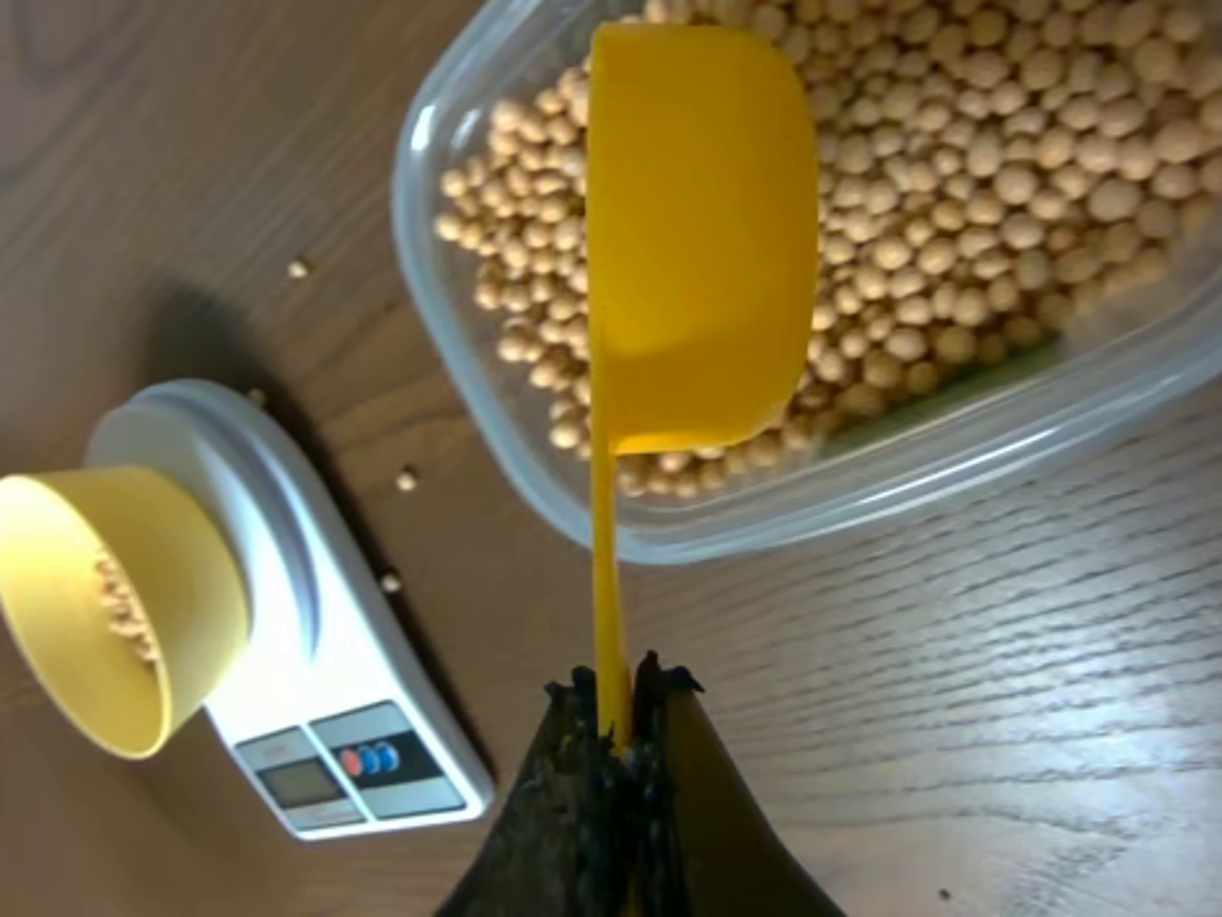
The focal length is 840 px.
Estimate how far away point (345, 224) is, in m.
0.30
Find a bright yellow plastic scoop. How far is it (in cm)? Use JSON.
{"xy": [700, 125], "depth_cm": 10.7}
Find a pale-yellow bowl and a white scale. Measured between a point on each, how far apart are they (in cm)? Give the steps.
Pale-yellow bowl: at (40, 537), depth ≈ 34.6 cm
White scale: at (337, 731), depth ≈ 36.0 cm
Offset in the image plane ≈ 14.7 cm
Depth offset = 36.0 - 34.6 = 1.4 cm
Straight-line distance = √(offset in the image plane² + depth offset²) = √(14.7² + 1.4²) = 14.8 cm
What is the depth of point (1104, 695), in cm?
20.9
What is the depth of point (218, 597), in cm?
31.6
